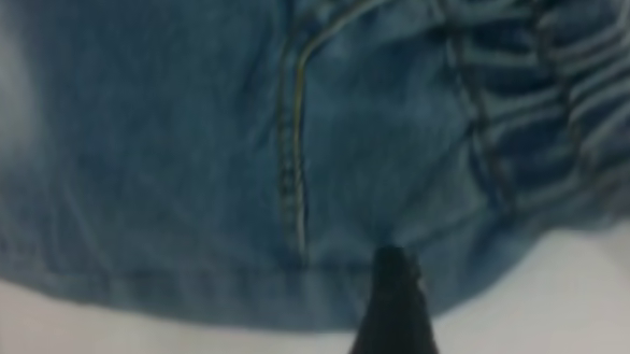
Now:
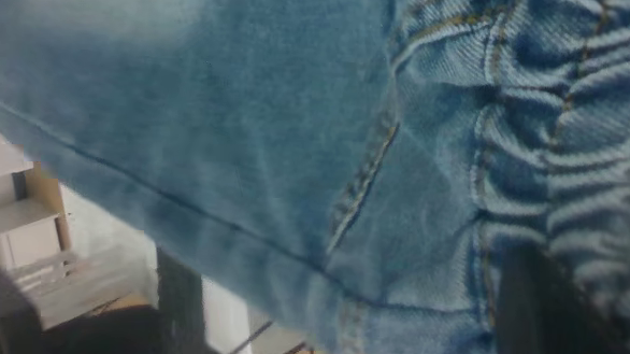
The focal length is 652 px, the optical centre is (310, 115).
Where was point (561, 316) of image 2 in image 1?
on the gripper
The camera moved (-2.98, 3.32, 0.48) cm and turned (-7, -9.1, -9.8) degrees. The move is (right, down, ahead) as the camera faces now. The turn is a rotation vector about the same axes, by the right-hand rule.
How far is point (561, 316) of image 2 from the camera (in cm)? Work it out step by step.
In image 1: it moves with the camera, so can't triangulate
Depth ≈ 9.7 cm
